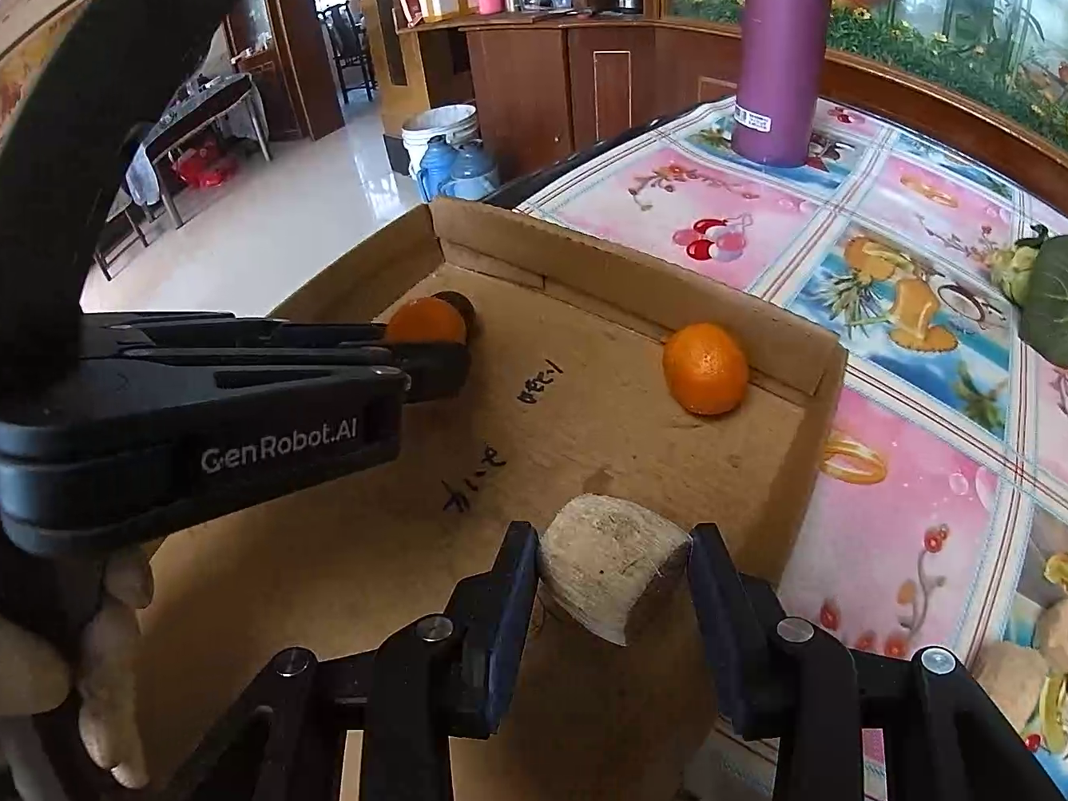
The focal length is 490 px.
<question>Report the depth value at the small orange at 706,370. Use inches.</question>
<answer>6</answer>
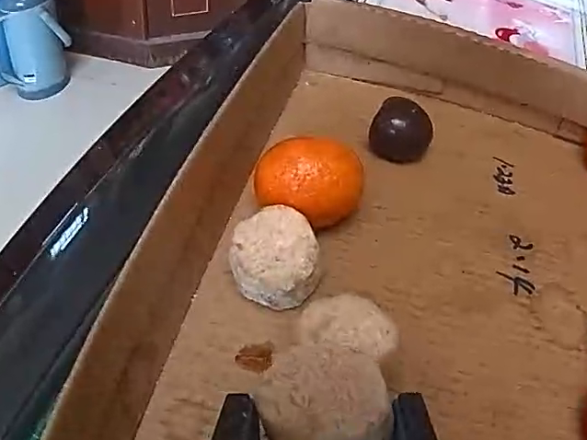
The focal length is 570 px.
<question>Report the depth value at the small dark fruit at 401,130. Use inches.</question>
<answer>8</answer>
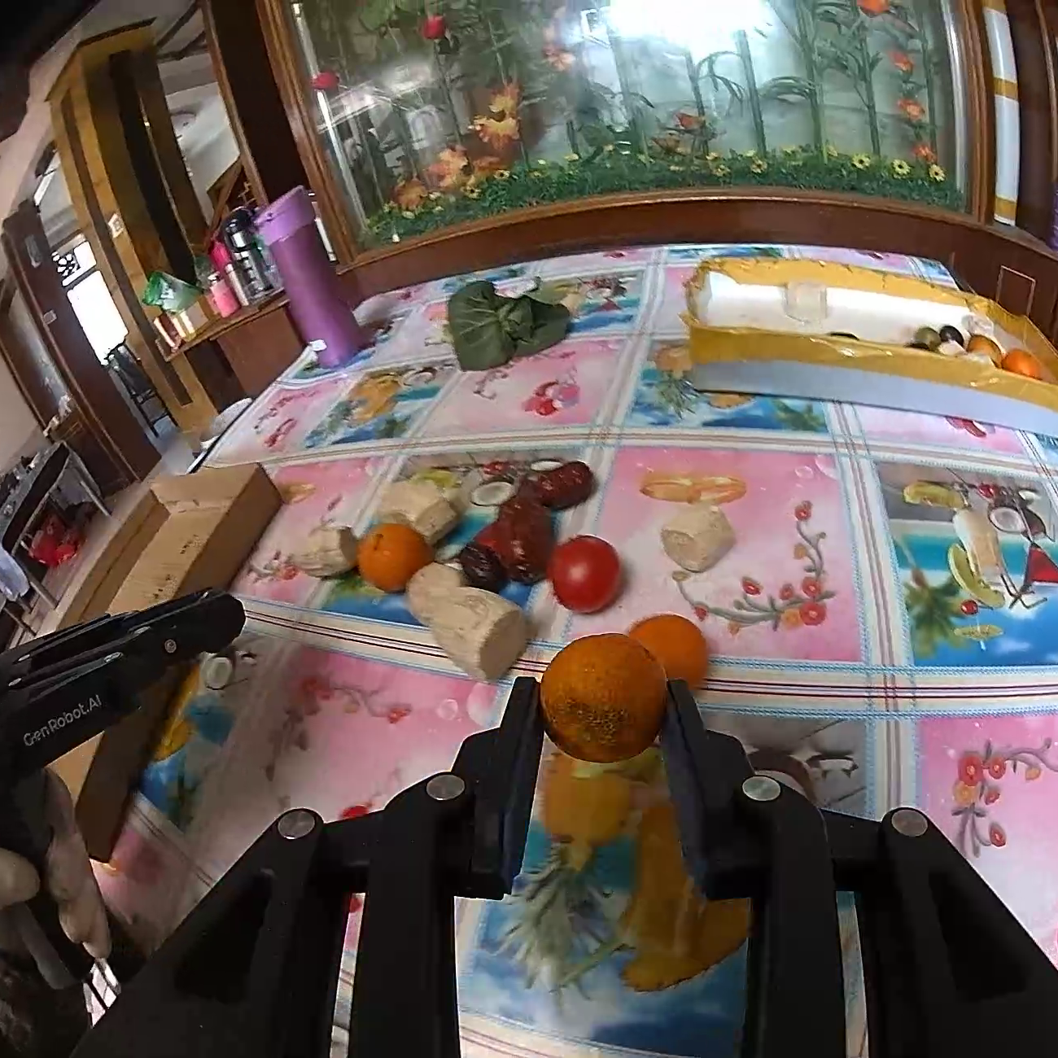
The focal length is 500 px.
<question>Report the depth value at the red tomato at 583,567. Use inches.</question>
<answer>8</answer>
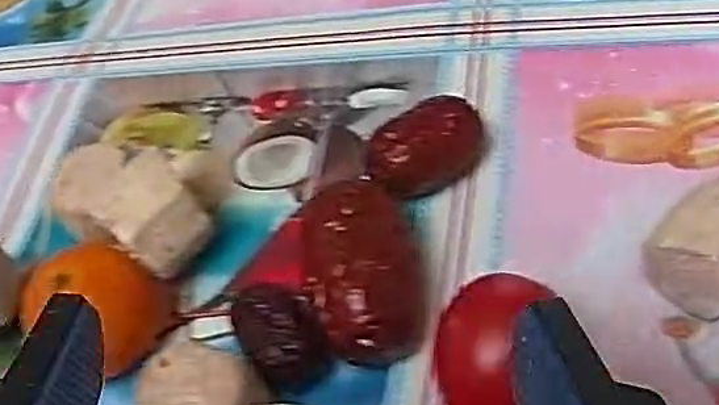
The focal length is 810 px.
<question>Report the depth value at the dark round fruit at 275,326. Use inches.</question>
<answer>7</answer>
